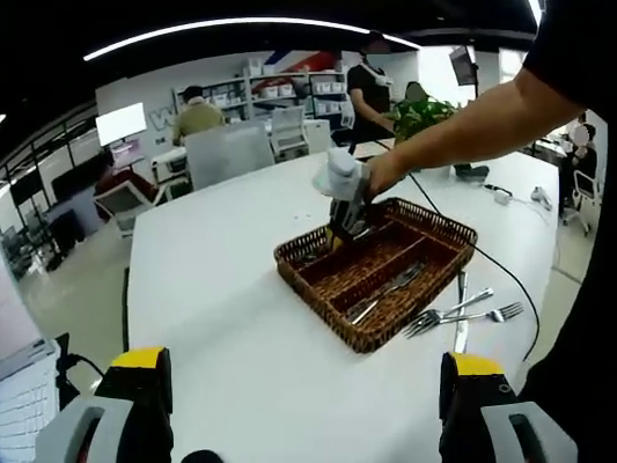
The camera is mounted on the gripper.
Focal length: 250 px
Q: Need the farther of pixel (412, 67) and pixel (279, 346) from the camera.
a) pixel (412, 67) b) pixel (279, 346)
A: a
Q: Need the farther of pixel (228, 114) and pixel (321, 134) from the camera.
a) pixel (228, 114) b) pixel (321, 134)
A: a
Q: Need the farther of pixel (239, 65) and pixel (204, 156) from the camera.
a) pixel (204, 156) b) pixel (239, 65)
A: b
